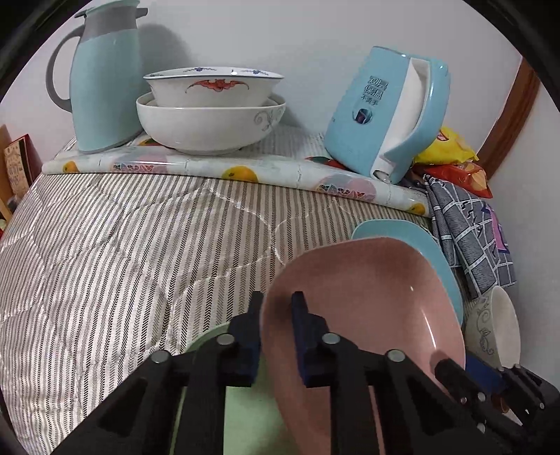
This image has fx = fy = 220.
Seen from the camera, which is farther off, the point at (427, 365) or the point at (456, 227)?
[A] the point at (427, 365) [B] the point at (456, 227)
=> [B]
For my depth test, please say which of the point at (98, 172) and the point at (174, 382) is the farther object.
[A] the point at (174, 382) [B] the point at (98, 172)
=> [B]
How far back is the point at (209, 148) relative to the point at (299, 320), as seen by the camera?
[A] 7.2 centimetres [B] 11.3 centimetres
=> [B]
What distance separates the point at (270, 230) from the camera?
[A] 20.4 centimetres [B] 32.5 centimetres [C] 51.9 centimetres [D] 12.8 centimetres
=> [A]
